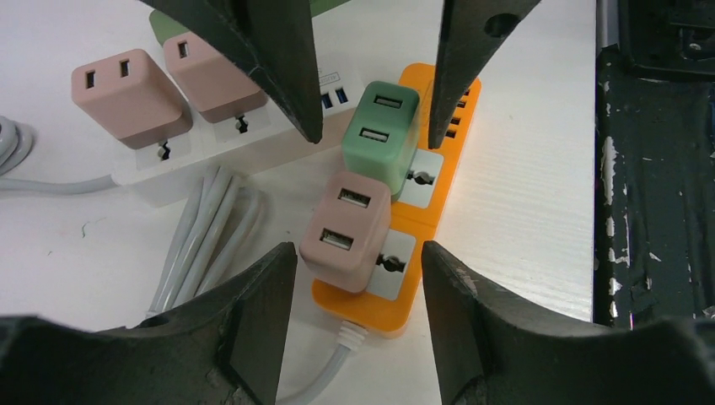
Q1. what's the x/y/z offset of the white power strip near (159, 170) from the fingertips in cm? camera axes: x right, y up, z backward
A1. -11.7, 3.8, -6.3

